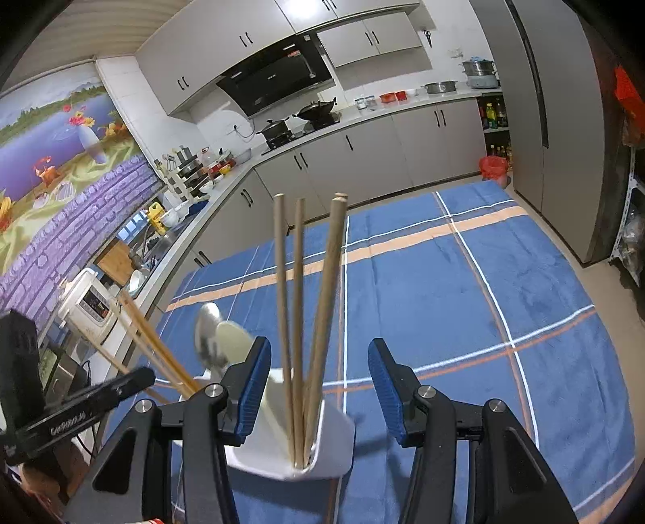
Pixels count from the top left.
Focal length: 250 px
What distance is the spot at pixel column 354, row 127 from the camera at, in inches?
About 63.5 in.
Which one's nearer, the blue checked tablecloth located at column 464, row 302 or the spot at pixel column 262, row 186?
The blue checked tablecloth located at column 464, row 302.
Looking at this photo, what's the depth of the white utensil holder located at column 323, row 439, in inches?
About 5.2 in.
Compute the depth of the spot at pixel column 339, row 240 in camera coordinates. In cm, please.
About 11.3 cm.
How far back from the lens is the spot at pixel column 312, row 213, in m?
About 2.196 m.
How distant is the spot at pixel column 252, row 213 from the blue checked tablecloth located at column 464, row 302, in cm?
About 169.7 cm.
